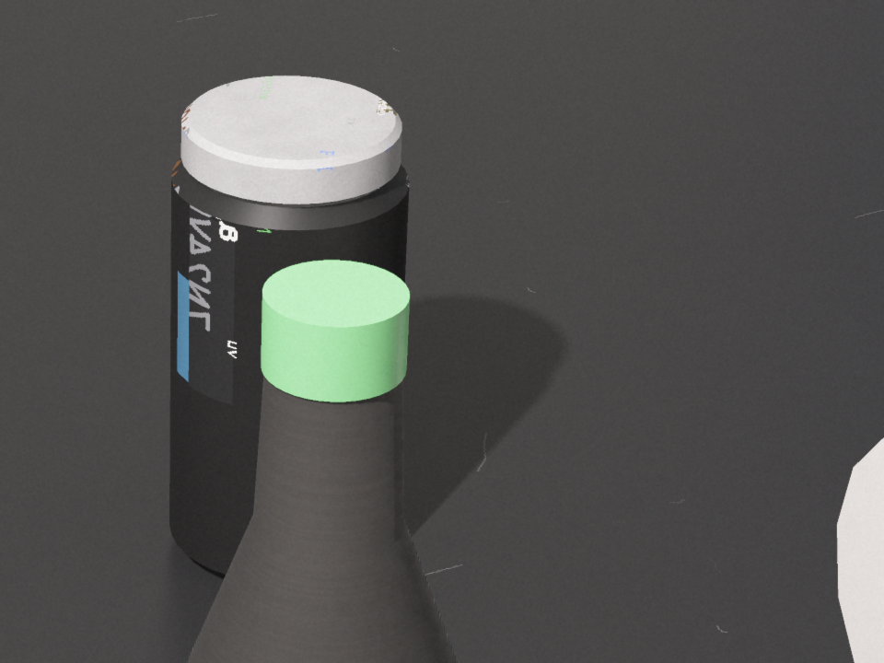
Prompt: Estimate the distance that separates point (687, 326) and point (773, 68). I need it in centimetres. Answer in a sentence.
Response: distance from point (687, 326) to point (773, 68) is roughly 25.0 centimeters

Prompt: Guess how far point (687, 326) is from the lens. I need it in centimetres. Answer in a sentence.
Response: From the look of it, point (687, 326) is 113.8 centimeters from the camera.

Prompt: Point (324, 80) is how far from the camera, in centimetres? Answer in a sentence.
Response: The camera depth at point (324, 80) is 95.4 centimeters.

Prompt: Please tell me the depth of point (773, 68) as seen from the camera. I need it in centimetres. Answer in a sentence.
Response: Point (773, 68) is at a depth of 135.5 centimeters.

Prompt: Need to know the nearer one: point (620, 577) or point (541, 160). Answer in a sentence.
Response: Of point (541, 160) and point (620, 577), the one nearer the lens is point (620, 577).

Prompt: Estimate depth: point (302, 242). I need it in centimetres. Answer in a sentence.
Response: The distance between the lens and point (302, 242) is 90.9 centimeters.

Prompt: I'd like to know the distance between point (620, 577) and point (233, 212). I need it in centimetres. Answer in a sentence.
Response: The actual distance between point (620, 577) and point (233, 212) is close to 17.7 centimeters.

